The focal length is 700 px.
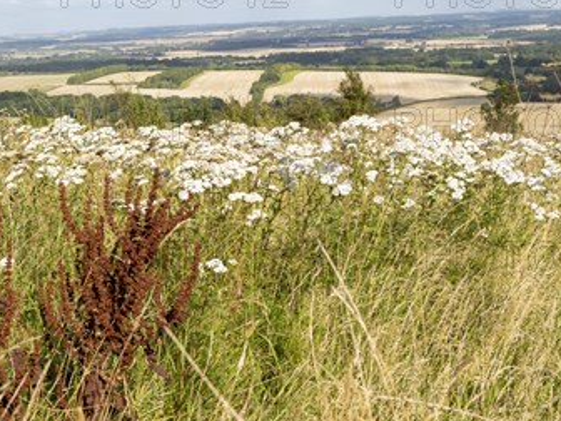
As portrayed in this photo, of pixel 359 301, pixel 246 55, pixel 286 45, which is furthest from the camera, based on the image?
pixel 286 45

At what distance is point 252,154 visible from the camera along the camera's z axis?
498cm

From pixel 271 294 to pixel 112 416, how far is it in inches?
48.2

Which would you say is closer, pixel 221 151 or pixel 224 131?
pixel 221 151

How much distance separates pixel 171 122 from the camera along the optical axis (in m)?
8.46

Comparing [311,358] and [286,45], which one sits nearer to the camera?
[311,358]

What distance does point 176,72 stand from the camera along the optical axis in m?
22.6

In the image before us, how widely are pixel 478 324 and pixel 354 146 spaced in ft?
5.52

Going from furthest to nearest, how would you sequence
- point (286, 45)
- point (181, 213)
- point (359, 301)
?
point (286, 45)
point (359, 301)
point (181, 213)

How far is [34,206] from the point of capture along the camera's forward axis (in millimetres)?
4728

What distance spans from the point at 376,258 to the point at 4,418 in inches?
92.1

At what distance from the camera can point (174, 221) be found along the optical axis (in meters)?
3.13

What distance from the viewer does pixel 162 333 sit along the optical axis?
325 cm

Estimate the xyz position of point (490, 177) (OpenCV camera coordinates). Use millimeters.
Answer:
(1460, -234, 5011)

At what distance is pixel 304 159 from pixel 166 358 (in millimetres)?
1674

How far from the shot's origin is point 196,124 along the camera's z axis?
22.6 feet

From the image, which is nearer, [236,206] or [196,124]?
[236,206]

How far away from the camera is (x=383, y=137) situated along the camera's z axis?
5630 millimetres

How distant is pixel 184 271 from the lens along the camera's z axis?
361 cm

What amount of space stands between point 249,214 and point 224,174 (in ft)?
0.96

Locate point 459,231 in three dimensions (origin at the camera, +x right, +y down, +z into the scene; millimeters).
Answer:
(1182, 132, 4748)

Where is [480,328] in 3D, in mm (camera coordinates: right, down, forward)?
(1005, 591, 3676)

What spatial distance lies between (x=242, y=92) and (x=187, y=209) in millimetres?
30407
